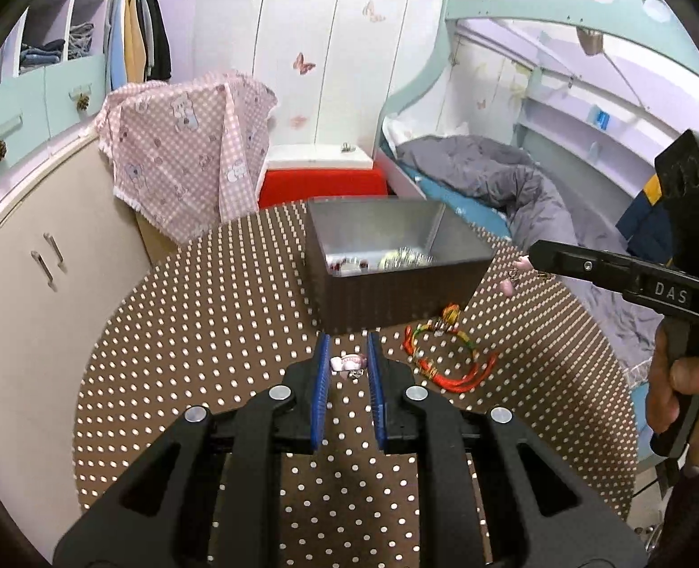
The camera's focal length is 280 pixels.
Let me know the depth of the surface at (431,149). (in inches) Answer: 50.7
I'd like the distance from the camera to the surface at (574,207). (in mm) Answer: 950
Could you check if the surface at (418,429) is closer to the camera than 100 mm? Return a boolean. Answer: True
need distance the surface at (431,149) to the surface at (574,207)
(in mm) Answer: 799
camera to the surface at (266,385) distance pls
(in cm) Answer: 17.8
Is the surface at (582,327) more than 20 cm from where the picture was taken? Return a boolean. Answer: True
